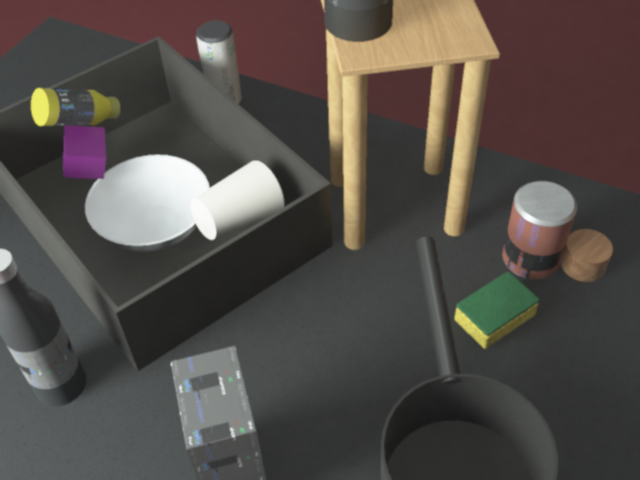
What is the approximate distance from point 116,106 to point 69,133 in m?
0.079

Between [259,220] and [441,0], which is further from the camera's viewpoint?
[259,220]

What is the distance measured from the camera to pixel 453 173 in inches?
39.87

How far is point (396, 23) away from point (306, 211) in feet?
0.812

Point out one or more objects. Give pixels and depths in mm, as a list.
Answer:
- sponge (496,309): 973 mm
- bottle (72,107): 1079 mm

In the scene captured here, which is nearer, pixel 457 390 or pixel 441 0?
pixel 457 390

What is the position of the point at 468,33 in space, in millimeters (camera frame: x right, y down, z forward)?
(162, -226, 891)

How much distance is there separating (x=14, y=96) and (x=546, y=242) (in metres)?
0.866

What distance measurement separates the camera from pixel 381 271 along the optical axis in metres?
1.057

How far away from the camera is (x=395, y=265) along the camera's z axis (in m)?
1.063

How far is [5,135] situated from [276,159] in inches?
15.12

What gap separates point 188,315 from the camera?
96.9cm

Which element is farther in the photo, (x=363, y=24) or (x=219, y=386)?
(x=363, y=24)

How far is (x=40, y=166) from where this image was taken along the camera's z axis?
1.200 metres

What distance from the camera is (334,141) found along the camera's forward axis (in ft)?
3.594

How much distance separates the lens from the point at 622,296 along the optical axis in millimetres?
1020

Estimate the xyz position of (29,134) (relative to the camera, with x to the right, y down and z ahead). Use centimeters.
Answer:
(-41.1, -14.9, 115.4)

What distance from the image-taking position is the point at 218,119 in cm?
116.8
